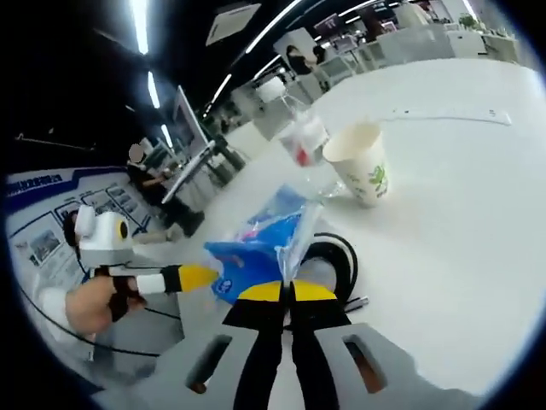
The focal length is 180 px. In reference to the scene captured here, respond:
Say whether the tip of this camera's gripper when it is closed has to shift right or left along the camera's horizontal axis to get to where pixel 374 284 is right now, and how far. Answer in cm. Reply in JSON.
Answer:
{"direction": "right", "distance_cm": 7.2}

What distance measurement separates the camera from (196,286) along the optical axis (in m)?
0.16

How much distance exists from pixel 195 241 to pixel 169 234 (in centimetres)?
121.1

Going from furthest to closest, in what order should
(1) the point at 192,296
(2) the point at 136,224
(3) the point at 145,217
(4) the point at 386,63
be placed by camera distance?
(3) the point at 145,217, (2) the point at 136,224, (4) the point at 386,63, (1) the point at 192,296

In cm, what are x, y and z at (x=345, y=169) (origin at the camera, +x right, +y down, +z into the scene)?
(6.1, -2.9, 16.9)

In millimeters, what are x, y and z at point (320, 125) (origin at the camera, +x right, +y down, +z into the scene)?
(44, -90, 205)

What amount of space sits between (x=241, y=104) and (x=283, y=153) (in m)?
4.95

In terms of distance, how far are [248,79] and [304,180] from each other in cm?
521.4

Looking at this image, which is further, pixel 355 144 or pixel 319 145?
pixel 319 145

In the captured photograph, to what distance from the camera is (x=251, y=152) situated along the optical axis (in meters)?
2.06

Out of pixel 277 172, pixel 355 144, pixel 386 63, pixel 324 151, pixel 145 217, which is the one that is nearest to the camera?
pixel 355 144

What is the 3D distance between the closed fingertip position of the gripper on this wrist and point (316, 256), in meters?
0.08

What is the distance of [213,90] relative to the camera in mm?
4087

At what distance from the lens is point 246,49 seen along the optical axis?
3685mm

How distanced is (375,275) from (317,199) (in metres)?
0.15

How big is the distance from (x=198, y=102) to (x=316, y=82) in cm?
320.9

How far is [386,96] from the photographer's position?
1.274ft

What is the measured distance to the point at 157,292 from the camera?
0.13 meters

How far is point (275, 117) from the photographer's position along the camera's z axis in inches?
182.16

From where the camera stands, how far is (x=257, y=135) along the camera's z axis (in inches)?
80.85

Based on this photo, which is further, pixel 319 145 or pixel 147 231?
pixel 147 231

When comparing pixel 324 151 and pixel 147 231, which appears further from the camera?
pixel 147 231

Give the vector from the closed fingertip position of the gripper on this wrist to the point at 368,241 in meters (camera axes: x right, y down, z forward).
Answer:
(0.080, -0.010, 0.048)

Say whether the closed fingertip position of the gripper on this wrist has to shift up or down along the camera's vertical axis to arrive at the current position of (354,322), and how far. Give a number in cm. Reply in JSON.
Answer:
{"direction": "down", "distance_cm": 5.4}

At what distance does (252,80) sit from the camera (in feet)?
14.03

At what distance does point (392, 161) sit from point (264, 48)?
5.55m

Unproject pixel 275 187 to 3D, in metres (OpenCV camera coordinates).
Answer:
(-0.017, -0.025, 0.389)
